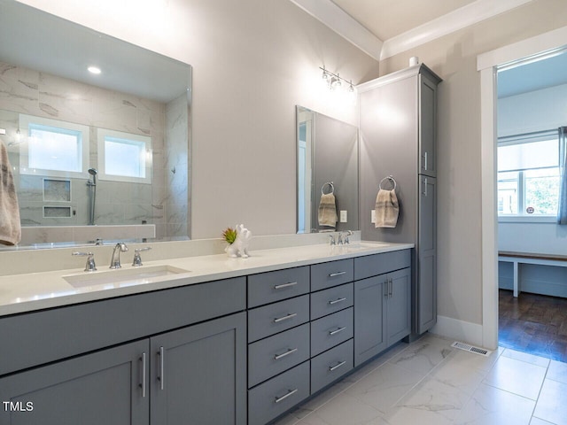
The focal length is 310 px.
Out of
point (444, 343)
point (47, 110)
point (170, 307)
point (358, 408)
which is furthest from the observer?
point (444, 343)

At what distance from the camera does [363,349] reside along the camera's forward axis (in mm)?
2008

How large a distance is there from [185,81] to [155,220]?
0.80m

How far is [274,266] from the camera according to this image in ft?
4.84

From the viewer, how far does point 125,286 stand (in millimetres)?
1030

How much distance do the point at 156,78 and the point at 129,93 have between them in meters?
0.18

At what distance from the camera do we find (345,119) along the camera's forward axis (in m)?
2.83

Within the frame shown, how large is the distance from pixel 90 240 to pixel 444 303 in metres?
2.71

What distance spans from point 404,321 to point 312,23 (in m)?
2.44

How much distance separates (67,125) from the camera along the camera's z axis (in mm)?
1383

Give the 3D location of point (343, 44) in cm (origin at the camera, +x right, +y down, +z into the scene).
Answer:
(53, -148, 277)

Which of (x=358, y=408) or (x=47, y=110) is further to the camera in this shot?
(x=358, y=408)

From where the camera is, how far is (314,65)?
8.23 feet

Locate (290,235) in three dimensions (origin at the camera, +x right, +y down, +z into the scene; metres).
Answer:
(0.05, 0.16, 2.28)

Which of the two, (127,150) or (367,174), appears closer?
(127,150)

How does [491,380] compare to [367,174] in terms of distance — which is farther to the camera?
[367,174]

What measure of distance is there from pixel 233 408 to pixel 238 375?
0.13 metres

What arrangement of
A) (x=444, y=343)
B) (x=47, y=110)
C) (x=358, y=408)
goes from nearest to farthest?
(x=47, y=110), (x=358, y=408), (x=444, y=343)

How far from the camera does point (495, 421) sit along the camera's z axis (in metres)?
1.61

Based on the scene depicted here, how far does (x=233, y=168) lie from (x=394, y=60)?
2192 mm

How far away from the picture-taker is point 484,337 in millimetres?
2508

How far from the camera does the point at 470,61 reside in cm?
260

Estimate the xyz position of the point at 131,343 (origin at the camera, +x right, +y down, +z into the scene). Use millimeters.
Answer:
(-502, 432, 1035)
